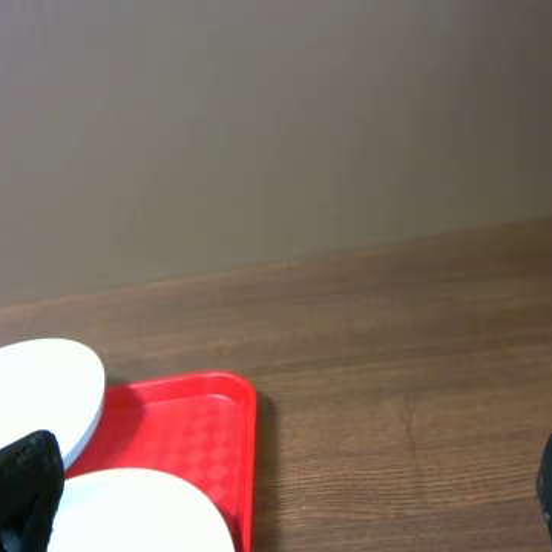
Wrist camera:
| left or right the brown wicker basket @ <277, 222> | Not found. |
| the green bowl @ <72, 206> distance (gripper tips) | No green bowl in view. |
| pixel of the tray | <190, 422> |
